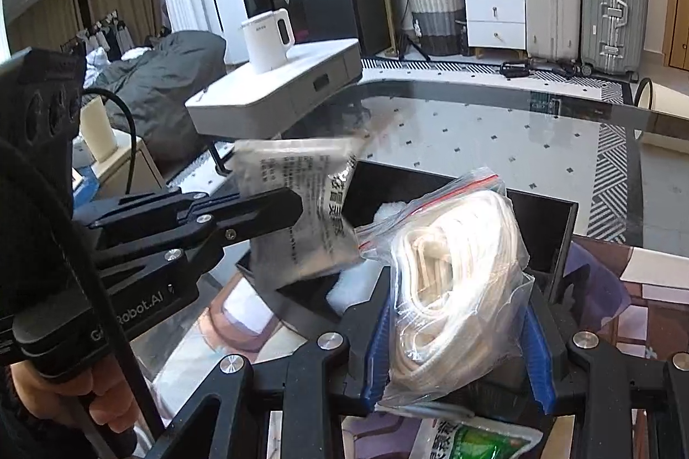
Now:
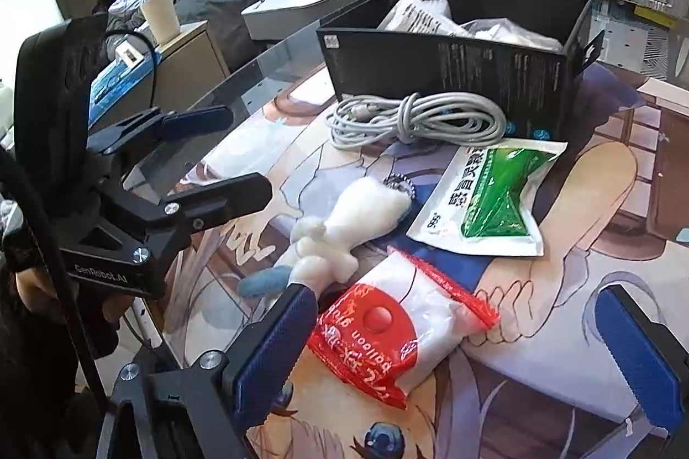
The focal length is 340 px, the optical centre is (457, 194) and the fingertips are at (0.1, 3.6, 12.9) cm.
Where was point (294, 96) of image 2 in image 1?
[228, 311]
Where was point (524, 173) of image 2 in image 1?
out of view
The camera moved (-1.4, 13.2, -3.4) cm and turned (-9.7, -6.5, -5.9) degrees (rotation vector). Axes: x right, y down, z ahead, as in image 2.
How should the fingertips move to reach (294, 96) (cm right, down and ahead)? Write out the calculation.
Match in image 1: (228, 311)
Lens distortion: too large to triangulate
Estimated depth ≈ 29.1 cm
Right of the camera ≈ -15.7 cm
Down from the camera ≈ -9.4 cm
From the fingertips = (right, down, depth) - fingertips = (-15.7, -9.4, 29.1) - (0.1, 3.6, 12.9) = (-15.8, -13.0, 16.2) cm
If I closed now, would that point be between the fingertips? no
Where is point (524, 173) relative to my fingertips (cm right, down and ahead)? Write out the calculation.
Match in image 1: out of view, so can't triangulate
Estimated depth ≈ 18.0 cm
Right of the camera = (x - centre x) · depth / focal length = (524 - 457) · 18.0 / 340 = 3.5 cm
Down from the camera = (y - centre y) · depth / focal length = (173 - 194) · 18.0 / 340 = -1.1 cm
From the fingertips = (right, down, depth) - fingertips = (3.5, -1.1, 18.0) - (0.1, 3.6, 12.9) = (3.4, -4.7, 5.1) cm
If I closed now, would that point be between the fingertips? no
